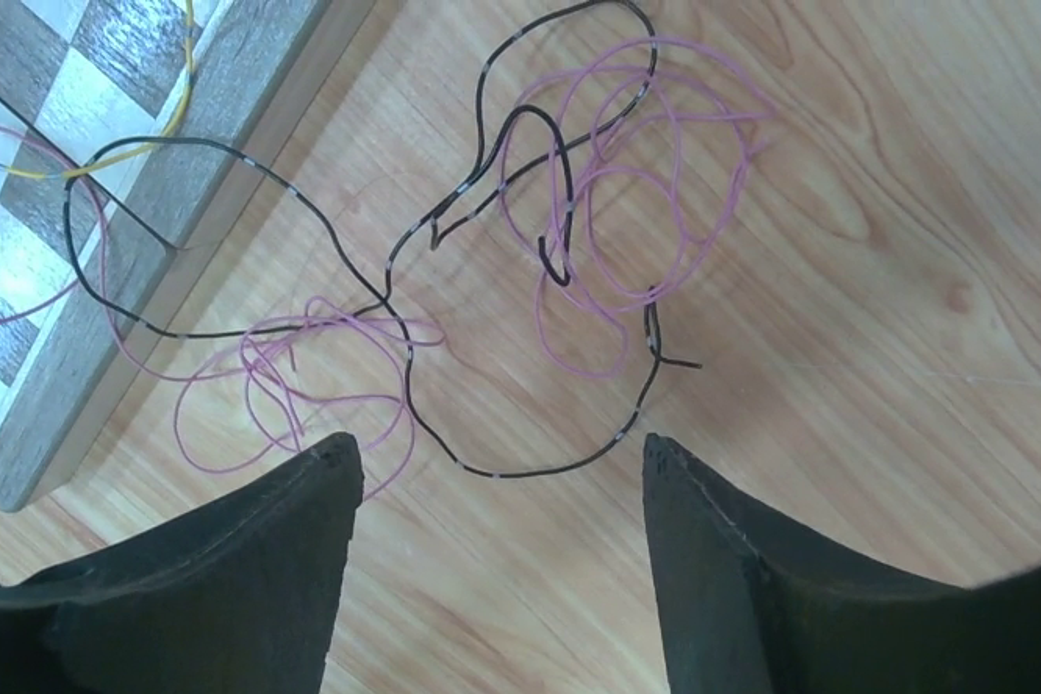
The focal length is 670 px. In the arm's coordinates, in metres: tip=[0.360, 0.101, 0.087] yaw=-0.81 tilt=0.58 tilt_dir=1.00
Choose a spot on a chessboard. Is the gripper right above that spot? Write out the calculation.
Chessboard: pixel (55, 69)
Going straight down, the gripper lands at: (540, 357)
Error right in the image ~ -0.137 m
Error up in the image ~ 0.089 m
Image right, in the arm's axes = (cos(yaw), sin(yaw)) = (cos(-0.81), sin(-0.81)) = (0.689, -0.724)
Image up, in the arm's axes = (-sin(yaw), cos(yaw)) = (0.724, 0.689)
Move = error right * image right + error up * image up = -0.137 * (0.689, -0.724) + 0.089 * (0.724, 0.689) = (-0.030, 0.161) m
Goal = tip + move = (0.360, 0.101) + (-0.030, 0.161) = (0.330, 0.262) m
Distance to move = sqrt((-0.030)**2 + 0.161**2) = 0.164 m
Lined up (within 0.02 m)? 0.164 >= 0.02, so no
